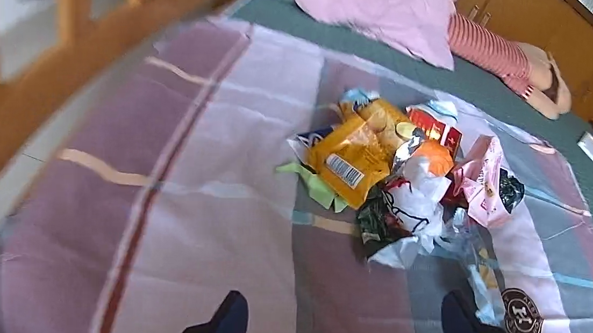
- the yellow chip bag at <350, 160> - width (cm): 6.9
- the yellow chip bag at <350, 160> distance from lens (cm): 32.0
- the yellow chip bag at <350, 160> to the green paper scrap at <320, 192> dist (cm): 5.0
